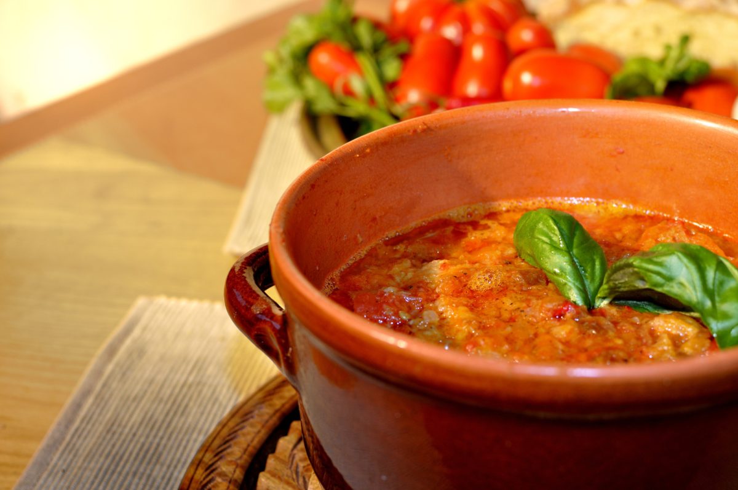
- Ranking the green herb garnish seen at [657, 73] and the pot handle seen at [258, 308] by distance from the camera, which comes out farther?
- I think the green herb garnish.
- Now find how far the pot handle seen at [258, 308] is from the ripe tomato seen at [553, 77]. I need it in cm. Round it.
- Straight line: 39 cm.
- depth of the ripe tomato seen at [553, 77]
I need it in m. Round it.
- Depth: 0.72 m.
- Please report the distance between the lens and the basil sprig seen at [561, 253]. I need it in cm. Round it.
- The camera is 40 cm from the basil sprig seen at [561, 253].
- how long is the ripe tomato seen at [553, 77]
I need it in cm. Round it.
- Best guess, 7 cm.
